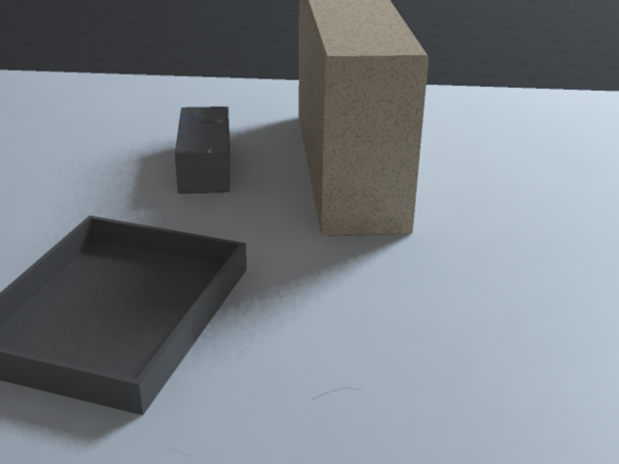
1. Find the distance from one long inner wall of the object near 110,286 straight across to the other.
67mm.
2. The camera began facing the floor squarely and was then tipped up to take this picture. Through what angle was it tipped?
60°.
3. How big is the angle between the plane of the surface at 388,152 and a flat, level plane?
90°.
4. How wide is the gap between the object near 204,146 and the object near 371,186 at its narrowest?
40mm.
